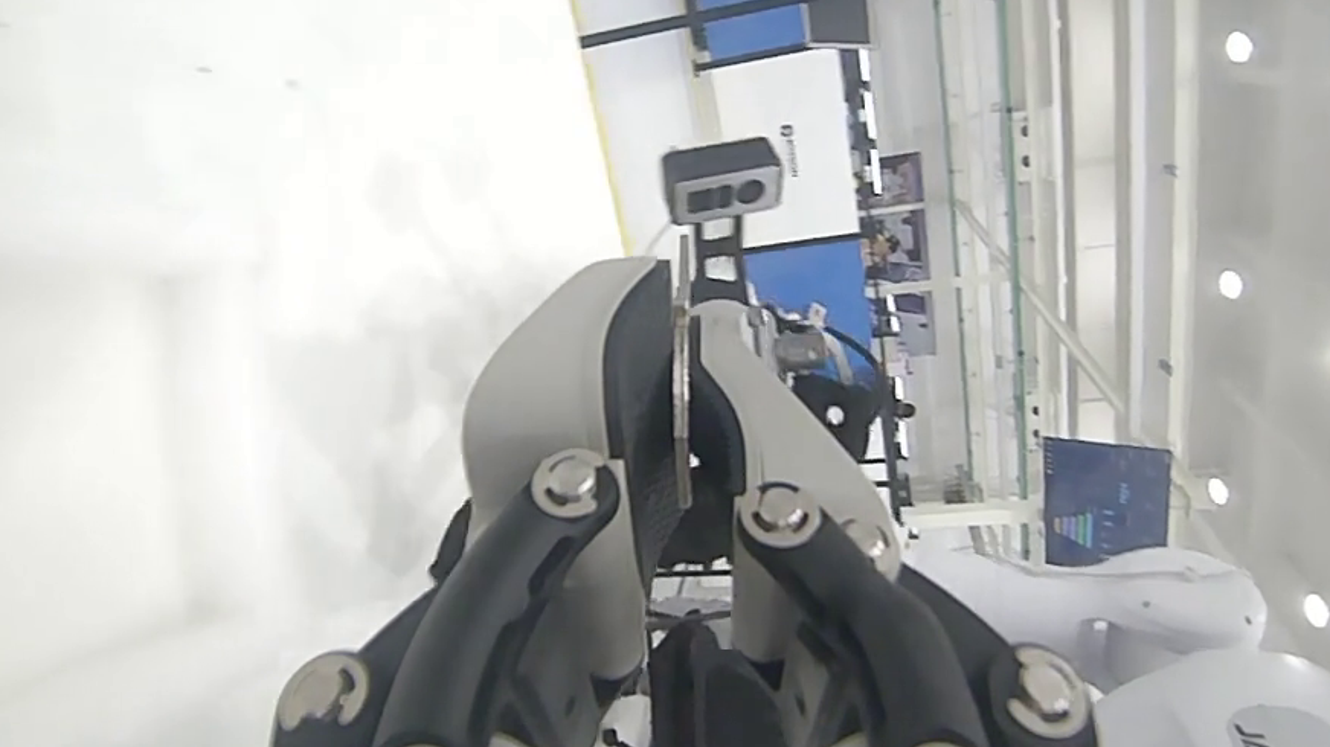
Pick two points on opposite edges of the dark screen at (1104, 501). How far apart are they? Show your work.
True size ≈ 57.0 cm
Endpoints: (1044, 501), (1169, 501)
Size in the image = 1169 - 1044 = 125 px
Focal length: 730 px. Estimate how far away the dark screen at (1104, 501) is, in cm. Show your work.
Distance from the camera = focal length * true size / size in the image = 730 * 57.0 / 125 = 332.9 cm
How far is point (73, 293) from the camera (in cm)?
23.2
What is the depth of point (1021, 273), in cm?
514.5
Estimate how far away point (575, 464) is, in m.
0.09
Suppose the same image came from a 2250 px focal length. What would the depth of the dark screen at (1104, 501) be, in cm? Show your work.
Distance from the camera = focal length * true size / size in the image = 2250 * 57.0 / 125 = 1026.0 cm
